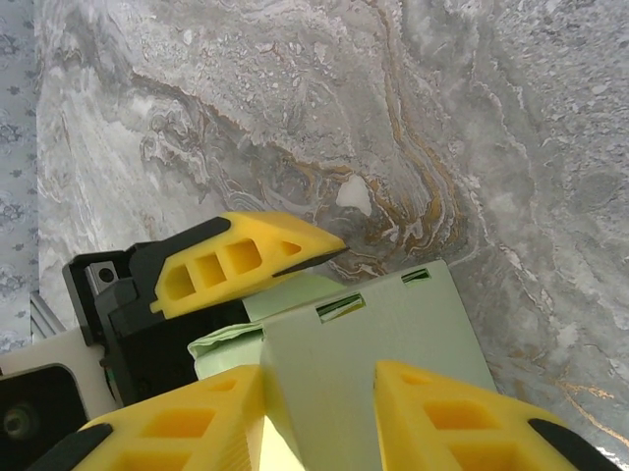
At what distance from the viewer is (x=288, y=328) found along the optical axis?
99mm

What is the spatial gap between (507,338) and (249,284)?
0.103m

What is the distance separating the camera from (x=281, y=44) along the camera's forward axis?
212mm

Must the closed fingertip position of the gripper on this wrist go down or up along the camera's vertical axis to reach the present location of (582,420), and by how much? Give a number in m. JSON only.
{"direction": "down", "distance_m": 0.031}

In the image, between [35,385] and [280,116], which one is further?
[280,116]

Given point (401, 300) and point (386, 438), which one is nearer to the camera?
point (386, 438)

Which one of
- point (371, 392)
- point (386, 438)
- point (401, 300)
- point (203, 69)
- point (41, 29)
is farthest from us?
point (41, 29)

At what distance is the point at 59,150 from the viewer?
1.514 feet

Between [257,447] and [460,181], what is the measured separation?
0.403ft

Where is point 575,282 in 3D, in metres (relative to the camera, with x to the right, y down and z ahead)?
(0.091, 0.016, 0.133)

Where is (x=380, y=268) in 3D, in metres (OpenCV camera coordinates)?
(0.031, 0.016, 0.184)

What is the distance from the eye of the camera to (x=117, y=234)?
14.83 inches

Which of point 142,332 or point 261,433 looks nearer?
point 261,433

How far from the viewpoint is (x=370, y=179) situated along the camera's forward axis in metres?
0.183

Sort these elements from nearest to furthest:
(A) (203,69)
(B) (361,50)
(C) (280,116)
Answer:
(B) (361,50), (C) (280,116), (A) (203,69)

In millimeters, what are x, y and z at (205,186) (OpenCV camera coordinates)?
(-78, -35, 271)

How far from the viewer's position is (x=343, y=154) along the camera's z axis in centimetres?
19.2

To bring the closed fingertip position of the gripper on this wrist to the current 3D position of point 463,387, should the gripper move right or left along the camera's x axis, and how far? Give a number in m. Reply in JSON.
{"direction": "right", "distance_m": 0.028}

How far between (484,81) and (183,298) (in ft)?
0.448

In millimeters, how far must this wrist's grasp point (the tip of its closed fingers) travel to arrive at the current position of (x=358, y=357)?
21

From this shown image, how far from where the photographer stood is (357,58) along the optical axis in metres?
0.181

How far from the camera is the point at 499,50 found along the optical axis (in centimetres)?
14.1

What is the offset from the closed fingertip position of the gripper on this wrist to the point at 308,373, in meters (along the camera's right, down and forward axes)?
(-0.003, 0.000, 0.005)

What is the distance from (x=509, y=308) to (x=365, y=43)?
132mm

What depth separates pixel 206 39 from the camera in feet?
0.835

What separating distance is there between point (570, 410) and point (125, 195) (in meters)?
0.363

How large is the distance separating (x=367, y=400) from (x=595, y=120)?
11.6 cm
